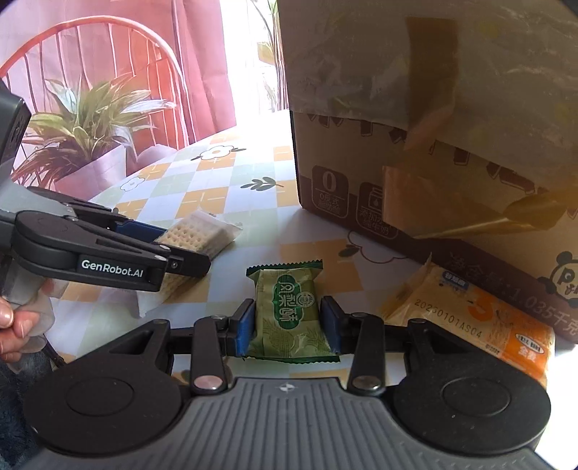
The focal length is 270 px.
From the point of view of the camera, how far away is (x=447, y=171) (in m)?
0.13

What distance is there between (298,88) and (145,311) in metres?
0.20

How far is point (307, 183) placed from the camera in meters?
0.23

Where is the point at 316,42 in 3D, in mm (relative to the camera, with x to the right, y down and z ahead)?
(19, -127, 140)

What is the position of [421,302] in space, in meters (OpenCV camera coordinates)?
(0.077, 0.036, 0.138)

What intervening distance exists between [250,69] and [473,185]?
0.57 m

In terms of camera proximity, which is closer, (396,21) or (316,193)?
(396,21)

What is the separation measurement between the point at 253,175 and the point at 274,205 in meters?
0.08

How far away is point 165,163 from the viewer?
400 millimetres

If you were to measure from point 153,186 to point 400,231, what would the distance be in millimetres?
318

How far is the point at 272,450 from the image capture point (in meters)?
0.04

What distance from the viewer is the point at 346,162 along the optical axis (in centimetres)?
18.5

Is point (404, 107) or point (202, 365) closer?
point (202, 365)

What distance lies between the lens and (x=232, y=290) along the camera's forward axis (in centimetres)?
19.1

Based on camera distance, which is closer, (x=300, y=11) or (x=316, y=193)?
(x=300, y=11)

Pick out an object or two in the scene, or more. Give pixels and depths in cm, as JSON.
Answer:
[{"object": "green pastry packet", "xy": [287, 315], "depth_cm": 12.7}, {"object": "cardboard box", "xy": [434, 127], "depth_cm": 12.1}]

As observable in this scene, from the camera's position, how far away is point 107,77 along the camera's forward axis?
304 mm

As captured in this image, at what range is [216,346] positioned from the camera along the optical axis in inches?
2.90
